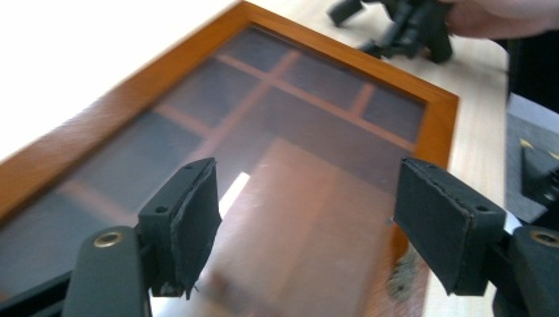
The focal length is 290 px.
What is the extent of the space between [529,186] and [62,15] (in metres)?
1.548

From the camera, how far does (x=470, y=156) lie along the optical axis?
0.881 feet

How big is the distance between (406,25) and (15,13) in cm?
37.2

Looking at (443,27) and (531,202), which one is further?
(531,202)

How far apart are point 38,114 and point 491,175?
1.241 feet

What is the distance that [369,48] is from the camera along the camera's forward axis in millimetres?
284

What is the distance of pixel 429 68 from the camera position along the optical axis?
1.121 ft

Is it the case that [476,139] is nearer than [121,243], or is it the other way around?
[121,243]

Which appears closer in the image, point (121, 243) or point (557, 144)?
point (121, 243)

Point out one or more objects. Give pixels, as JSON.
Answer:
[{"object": "glass lid", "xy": [277, 152]}]

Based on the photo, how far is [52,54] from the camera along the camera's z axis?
24.8 cm

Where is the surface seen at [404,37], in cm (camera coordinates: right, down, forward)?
(11.9, -11.6, 27.2)

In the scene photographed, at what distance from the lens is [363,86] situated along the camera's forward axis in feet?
0.856

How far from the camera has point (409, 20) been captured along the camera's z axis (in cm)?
27.2

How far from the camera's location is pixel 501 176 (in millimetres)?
261

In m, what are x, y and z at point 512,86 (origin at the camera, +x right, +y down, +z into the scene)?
(0.296, -0.092, 0.361)

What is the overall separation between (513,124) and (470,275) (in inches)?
69.38

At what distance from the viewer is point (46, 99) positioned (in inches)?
8.66
